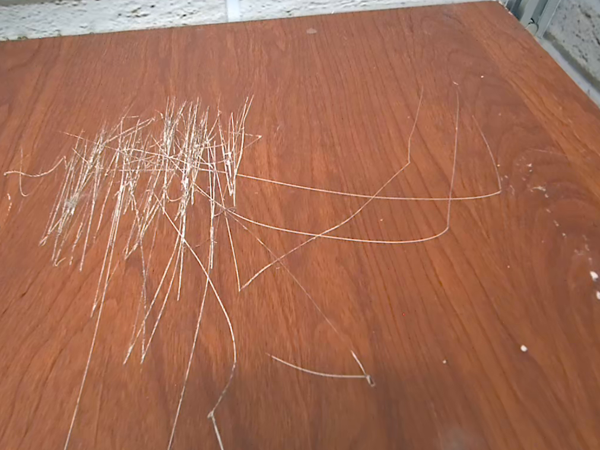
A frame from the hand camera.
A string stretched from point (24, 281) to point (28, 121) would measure 14.4cm.
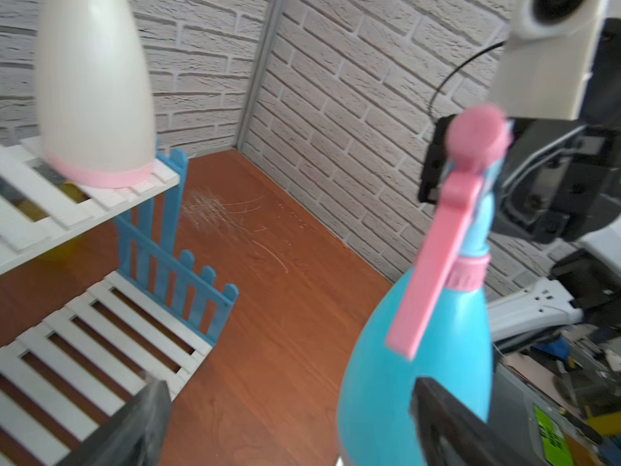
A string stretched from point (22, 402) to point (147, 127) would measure 35.9cm.
